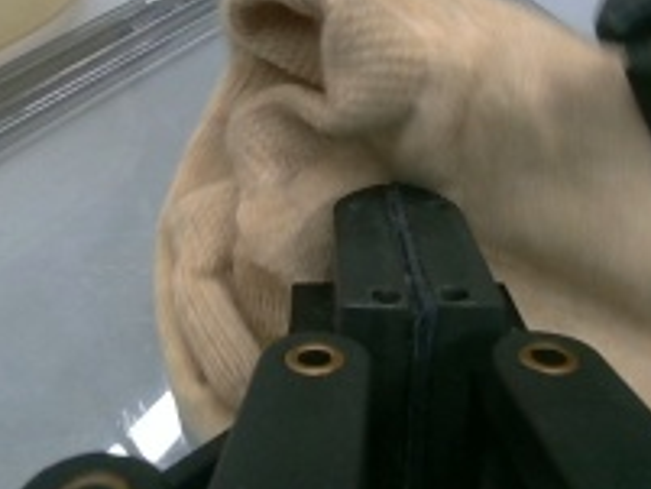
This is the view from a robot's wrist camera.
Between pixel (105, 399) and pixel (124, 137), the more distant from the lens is pixel (124, 137).
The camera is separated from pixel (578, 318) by 3.4 inches.
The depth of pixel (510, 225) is 3.3 inches.
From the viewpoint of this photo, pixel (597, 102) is 2.8 inches away.
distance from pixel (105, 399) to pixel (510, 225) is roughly 2.8 inches
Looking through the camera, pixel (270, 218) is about 3.4 inches away.
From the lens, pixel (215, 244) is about 3.6 inches away.
